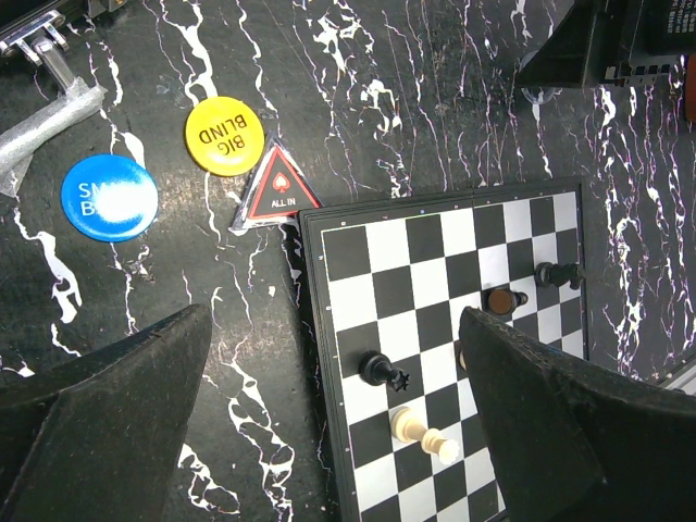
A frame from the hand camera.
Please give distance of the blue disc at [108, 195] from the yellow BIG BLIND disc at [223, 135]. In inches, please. 3.1 in
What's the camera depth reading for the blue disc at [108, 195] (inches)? 9.5 in
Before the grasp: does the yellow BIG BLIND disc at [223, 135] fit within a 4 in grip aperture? Yep
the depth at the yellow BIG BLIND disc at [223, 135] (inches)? 10.7 in
